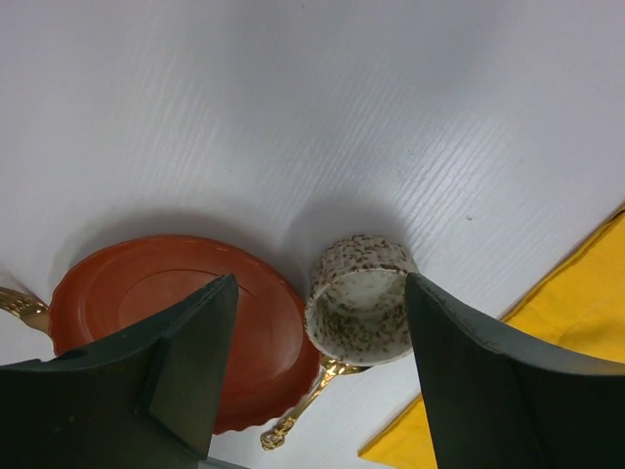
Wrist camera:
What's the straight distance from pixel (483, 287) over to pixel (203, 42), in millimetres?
It comes to 211 millimetres.
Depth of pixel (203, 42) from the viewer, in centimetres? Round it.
Roughly 17 centimetres from the viewpoint.
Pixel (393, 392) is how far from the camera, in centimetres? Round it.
Looks like 29 centimetres.
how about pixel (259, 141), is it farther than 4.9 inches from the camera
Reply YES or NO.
YES
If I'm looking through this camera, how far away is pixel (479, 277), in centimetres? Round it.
That's 24 centimetres.
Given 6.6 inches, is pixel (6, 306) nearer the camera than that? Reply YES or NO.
NO
